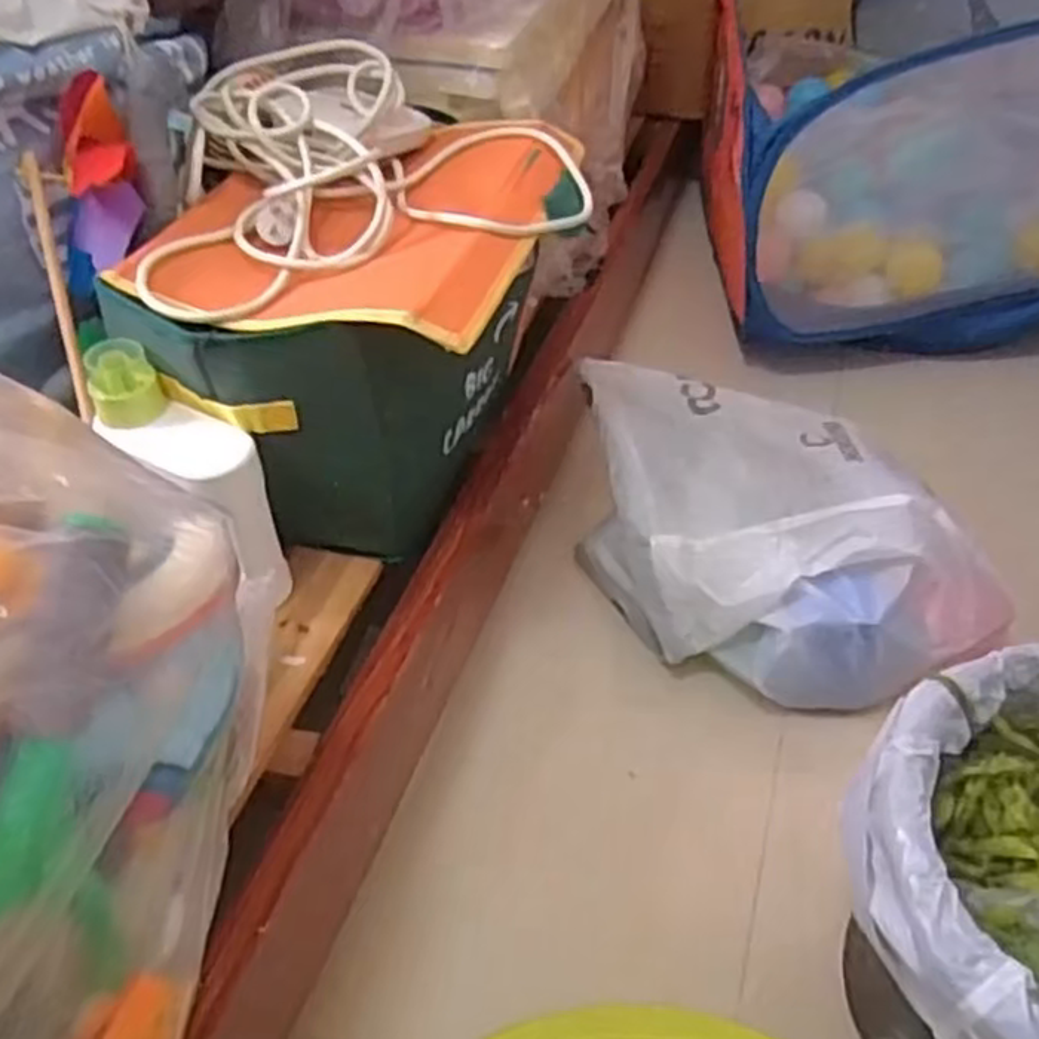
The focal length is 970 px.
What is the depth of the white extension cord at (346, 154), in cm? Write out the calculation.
Opposite edges: (134, 279), (578, 159)
Physical span ~ 39.3 cm
Span in the image = sqrt((578 - 134)**2 + (279 - 159)**2) = 460 px
Distance from the camera = focal length * physical span / span in the image = 970 * 39.3 / 460 = 82.9 cm
